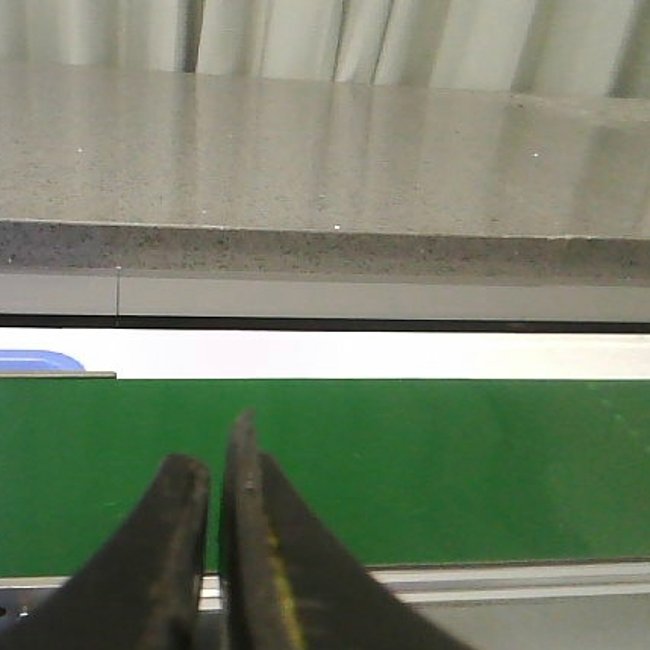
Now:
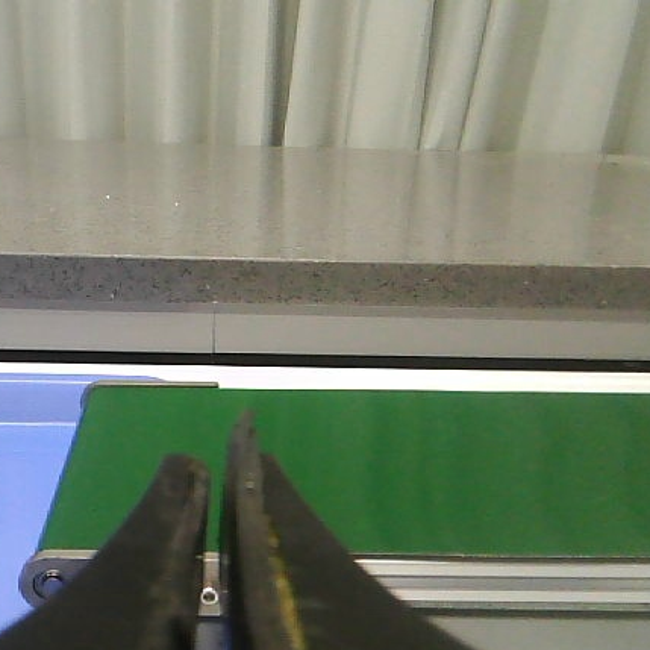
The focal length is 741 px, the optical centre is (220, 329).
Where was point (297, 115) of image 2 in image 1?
[211, 41]
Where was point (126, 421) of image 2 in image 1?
[20, 420]
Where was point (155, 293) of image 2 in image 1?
[55, 258]
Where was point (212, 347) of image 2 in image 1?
[115, 309]
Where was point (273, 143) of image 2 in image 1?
[186, 68]
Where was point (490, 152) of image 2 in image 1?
[403, 86]
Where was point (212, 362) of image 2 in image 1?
[114, 325]
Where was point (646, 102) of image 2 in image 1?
[555, 41]
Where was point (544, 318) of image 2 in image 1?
[438, 285]
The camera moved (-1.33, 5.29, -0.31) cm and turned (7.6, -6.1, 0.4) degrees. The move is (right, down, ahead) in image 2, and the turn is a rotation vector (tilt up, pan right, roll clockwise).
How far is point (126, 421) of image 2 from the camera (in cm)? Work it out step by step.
In image 1: (20, 420)
Lens distortion: small
Corrected for the turn = (20, 420) rotated by (-7.6, 6.1, -0.4) degrees = (100, 520)
Parallax in y = 520 − 421 = 99 px
Pixels from centre = 520 − 329 = 191 px
Depth = (focal length × move down − pixels from centre × move ahead) / parallax = (741 × 5.29 − 191 × (-0.31)) / 99 = (3919.89 − (-59.21)) / 99 = 3979.1 / 99 = 40.2 cm
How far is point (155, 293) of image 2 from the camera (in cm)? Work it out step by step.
In image 1: (55, 258)
Lens distortion: small
Corrected for the turn = (55, 258) rotated by (-7.6, 6.1, -0.4) degrees = (137, 358)
Parallax in y = 358 − 293 = 65 px
Pixels from centre = 358 − 329 = 29 px
Depth = (focal length × move down − pixels from centre × move ahead) / parallax = (741 × 5.29 − 29 × (-0.31)) / 65 = (3919.89 − (-8.99)) / 65 = 3928.88 / 65 = 60.4 cm
